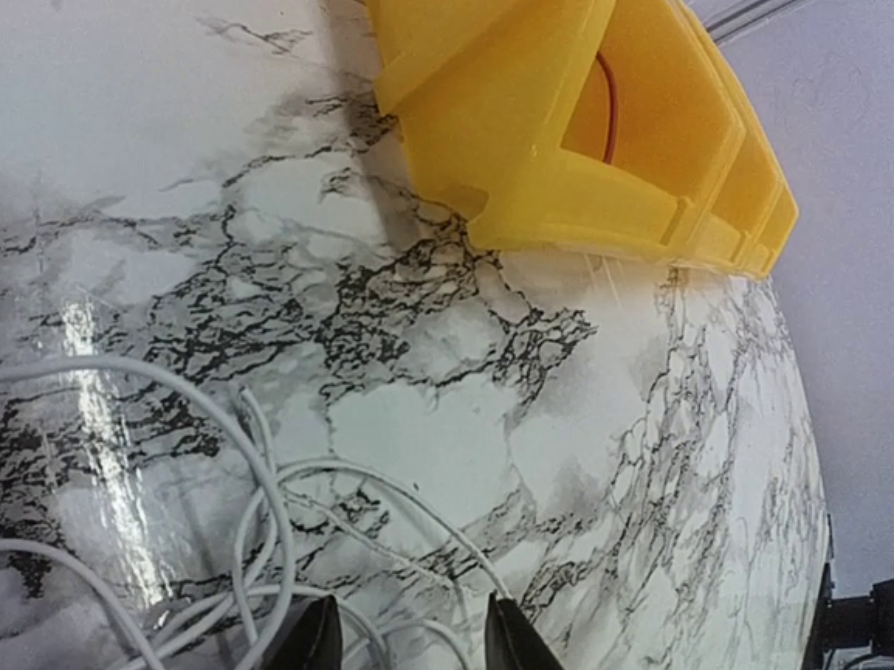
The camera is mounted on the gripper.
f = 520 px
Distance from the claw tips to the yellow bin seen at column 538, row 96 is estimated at 11 cm.
